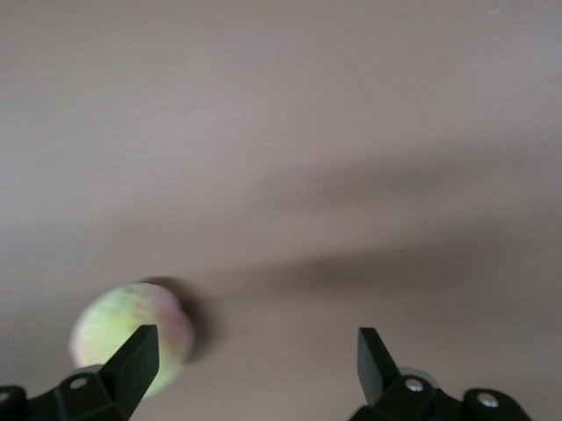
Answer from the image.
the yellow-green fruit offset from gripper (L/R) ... Left 9.4 cm
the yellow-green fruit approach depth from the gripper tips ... 6.8 cm
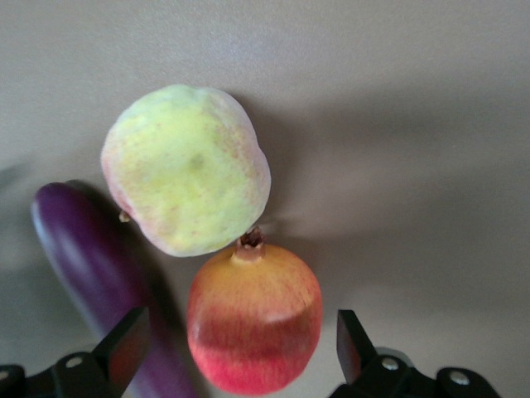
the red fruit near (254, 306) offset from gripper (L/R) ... Right 0.5 cm
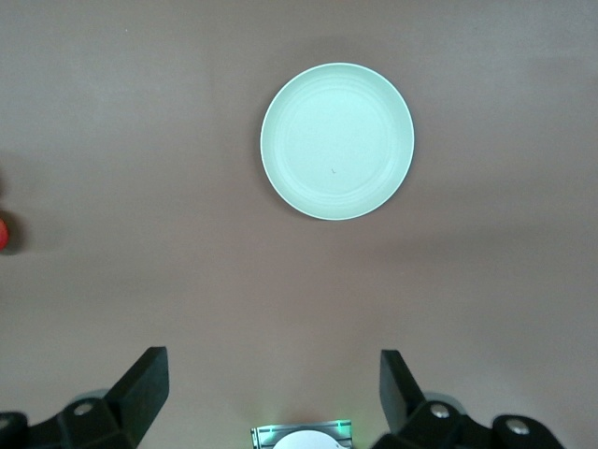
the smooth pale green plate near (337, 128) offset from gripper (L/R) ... Right 6.9 cm
